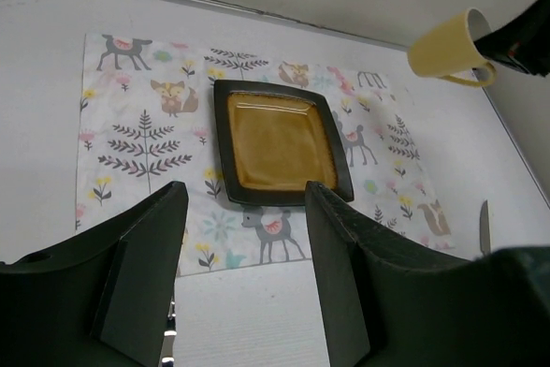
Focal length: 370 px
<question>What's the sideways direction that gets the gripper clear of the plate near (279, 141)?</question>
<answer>left</answer>
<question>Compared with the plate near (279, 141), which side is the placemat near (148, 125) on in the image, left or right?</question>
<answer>left</answer>
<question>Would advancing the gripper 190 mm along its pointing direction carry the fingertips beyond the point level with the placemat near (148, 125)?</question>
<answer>no</answer>
